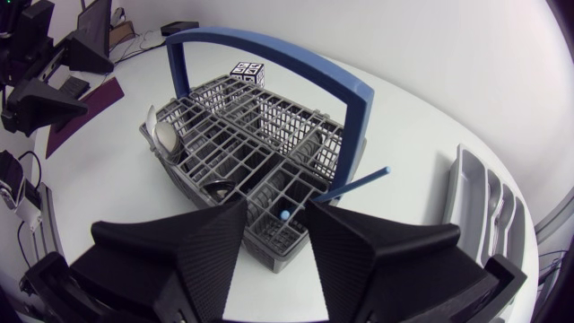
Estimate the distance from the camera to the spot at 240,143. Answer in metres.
0.186 metres.
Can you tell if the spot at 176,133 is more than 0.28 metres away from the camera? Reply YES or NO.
NO.
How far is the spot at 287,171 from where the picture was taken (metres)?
0.167 metres.
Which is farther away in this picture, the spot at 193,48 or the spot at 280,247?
The spot at 193,48.
